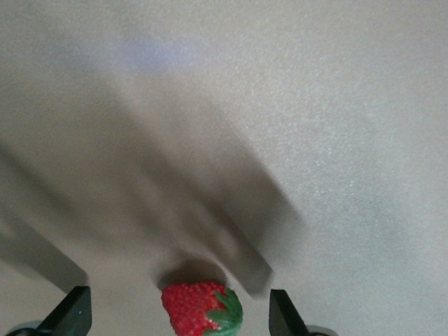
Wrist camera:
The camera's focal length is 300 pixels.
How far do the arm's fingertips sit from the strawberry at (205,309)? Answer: 31 mm
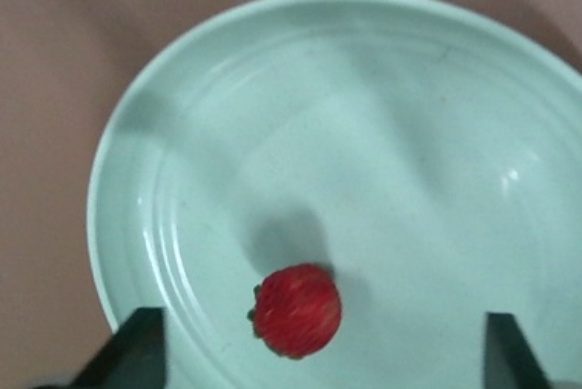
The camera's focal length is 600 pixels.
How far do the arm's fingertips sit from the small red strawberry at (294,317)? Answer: 39 mm
